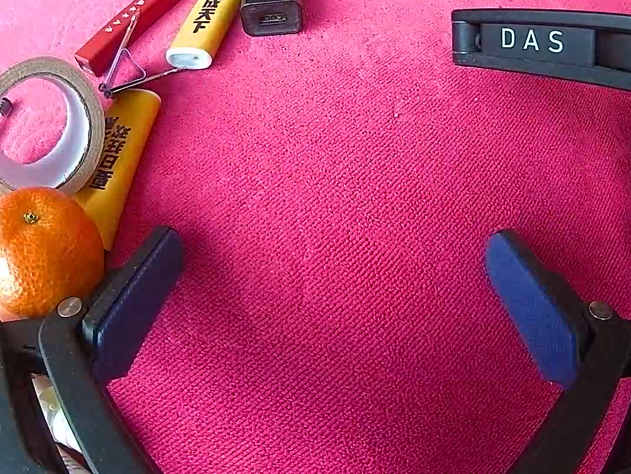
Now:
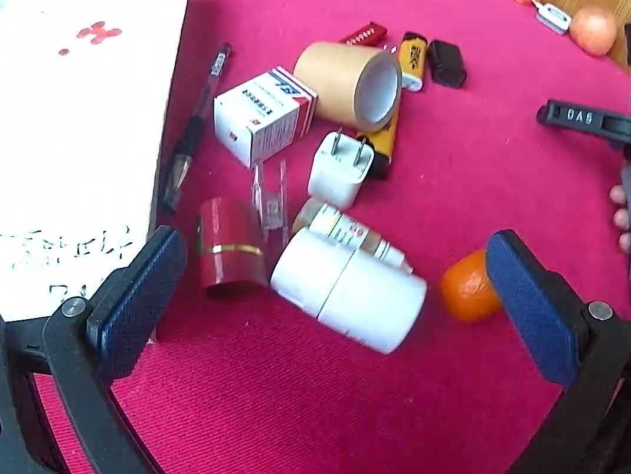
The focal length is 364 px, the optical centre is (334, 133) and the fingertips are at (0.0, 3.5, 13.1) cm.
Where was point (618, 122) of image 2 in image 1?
out of view
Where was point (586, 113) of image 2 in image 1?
[547, 30]
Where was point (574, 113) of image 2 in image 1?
[517, 33]
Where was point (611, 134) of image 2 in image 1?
[627, 79]
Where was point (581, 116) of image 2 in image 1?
[535, 39]
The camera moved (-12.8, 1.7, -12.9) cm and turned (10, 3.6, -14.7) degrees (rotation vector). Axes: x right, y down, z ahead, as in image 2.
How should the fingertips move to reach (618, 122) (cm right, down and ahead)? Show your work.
Match in image 1: out of view, so can't triangulate
Depth ~ 19.5 cm
Right of the camera ~ 19.7 cm
Down from the camera ~ -0.8 cm
Offset = (right, down, depth) - fingertips = (19.7, -0.8, 19.5) - (0.0, 3.5, 13.1) = (19.7, -4.3, 6.4) cm
Between the fingers? no
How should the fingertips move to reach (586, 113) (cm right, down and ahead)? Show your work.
Match in image 1: (547, 30)
Lens distortion: too large to triangulate
Depth ~ 21.6 cm
Right of the camera ~ 18.1 cm
Down from the camera ~ -1.5 cm
Offset = (right, down, depth) - fingertips = (18.1, -1.5, 21.6) - (0.0, 3.5, 13.1) = (18.1, -5.0, 8.5) cm
Between the fingers? no
